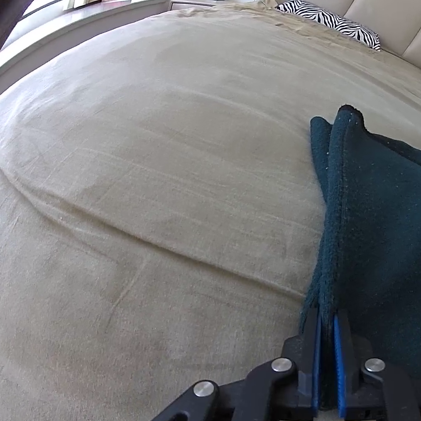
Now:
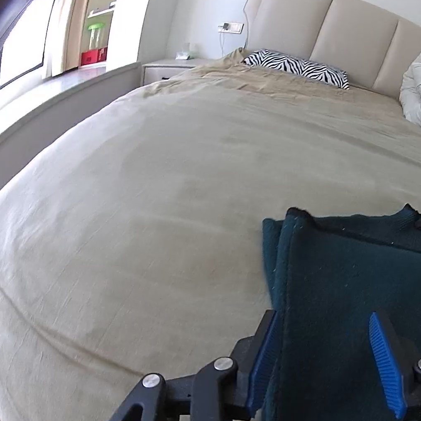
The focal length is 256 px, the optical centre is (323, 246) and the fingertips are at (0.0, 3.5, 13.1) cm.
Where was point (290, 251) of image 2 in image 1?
[344, 139]
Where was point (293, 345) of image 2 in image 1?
[352, 221]
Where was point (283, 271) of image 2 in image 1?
[338, 154]
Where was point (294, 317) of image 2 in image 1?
[352, 196]
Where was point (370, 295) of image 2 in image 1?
[420, 200]
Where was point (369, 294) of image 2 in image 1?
[419, 200]
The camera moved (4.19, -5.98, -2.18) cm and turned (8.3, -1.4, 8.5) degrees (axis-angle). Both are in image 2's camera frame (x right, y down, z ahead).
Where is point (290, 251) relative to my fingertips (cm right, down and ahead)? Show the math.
Match in image 1: (344, 139)
Lens distortion: small
Without the rotation = (344, 139) rotated by (-8.3, 1.4, -8.5) degrees = (336, 178)
Disparity in y = 178 − 251 = -73 px
Pixels from centre = 178 − 246 = -68 px
Depth = (focal length × move down − pixels from centre × move ahead) / disparity = (256 × (-5.98) − (-68) × (-2.18)) / (-73) = (-1530.88 − 148.24) / (-73) = -1679.12 / (-73) = 23.0 cm
Right of the camera = (x − centre x) × depth / focal length = (290 − 323) × 23.0 / 256 = -3.0 cm
Down from the camera = (y − centre y) × depth / focal length = (251 − 246) × 23.0 / 256 = 0.4 cm
From the fingertips = (right, down, depth) − fingertips = (-3.0, 0.4, 23.0) − (0.0, 3.5, 13.1) = (-3.0, -3.1, 9.9) cm
Would the fingertips close on that exact spot? no
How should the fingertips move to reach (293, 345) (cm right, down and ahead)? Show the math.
Match in image 1: (352, 221)
Lens distortion: too large to triangulate
Depth ≈ 17.3 cm
Right of the camera ≈ -2.2 cm
Down from the camera ≈ 7.2 cm
From the fingertips = (right, down, depth) − fingertips = (-2.2, 7.2, 17.3) − (0.0, 3.5, 13.1) = (-2.2, 3.7, 4.2) cm
Would the fingertips close on that exact spot? no
